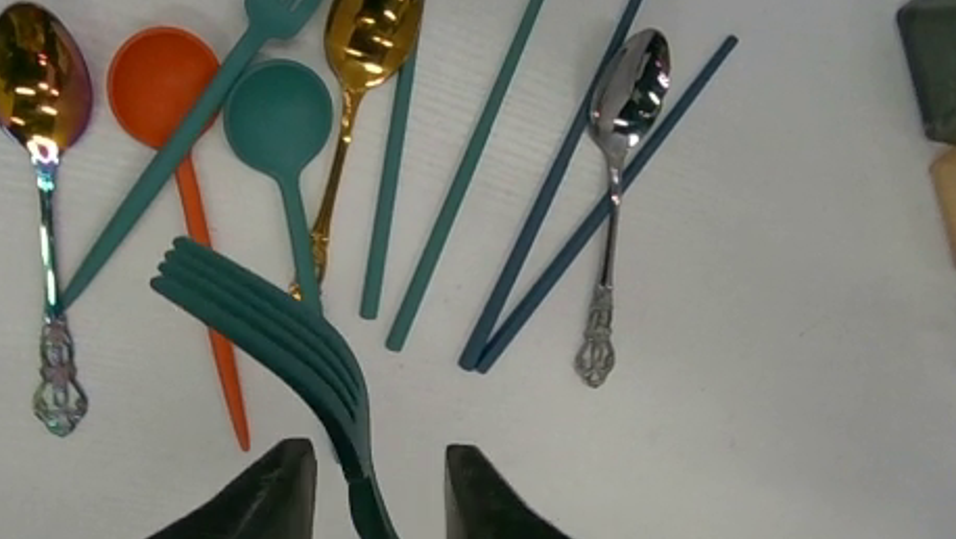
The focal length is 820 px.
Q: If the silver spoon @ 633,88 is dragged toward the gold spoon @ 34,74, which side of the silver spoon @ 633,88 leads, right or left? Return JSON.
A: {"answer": "left"}
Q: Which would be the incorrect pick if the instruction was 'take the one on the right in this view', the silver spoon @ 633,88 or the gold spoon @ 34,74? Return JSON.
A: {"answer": "the gold spoon"}
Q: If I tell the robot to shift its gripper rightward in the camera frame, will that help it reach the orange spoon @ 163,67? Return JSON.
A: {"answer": "no"}
